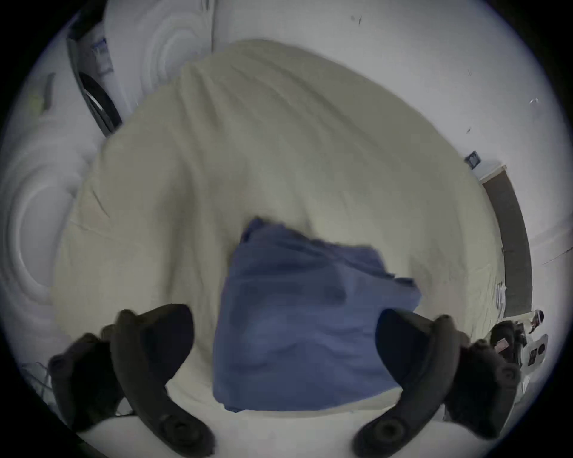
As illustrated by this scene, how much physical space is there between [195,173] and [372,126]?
38.5cm

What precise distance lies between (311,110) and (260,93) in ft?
0.353

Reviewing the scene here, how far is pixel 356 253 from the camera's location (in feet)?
0.668

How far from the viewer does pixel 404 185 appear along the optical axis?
0.276m

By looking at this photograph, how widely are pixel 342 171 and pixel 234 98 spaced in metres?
0.238

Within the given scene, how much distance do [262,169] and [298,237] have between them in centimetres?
9.8

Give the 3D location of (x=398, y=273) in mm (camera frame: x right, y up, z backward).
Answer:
(166, -65, -212)

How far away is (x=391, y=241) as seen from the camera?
0.224m

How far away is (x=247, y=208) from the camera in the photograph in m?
0.189

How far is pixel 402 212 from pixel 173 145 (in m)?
0.380

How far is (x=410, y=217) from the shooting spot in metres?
0.252

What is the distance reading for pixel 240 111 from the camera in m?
0.233

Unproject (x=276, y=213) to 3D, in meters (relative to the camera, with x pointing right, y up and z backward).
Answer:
(-0.012, 0.019, -0.194)

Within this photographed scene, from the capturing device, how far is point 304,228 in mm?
196

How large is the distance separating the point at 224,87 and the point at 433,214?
52.0 centimetres

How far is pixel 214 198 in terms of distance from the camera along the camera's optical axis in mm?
185

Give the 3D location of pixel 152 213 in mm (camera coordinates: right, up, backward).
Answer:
(-163, 19, -162)

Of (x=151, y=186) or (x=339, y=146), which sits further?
(x=339, y=146)

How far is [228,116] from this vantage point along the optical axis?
225mm

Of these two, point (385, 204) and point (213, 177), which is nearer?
point (213, 177)

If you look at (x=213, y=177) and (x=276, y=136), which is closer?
(x=213, y=177)
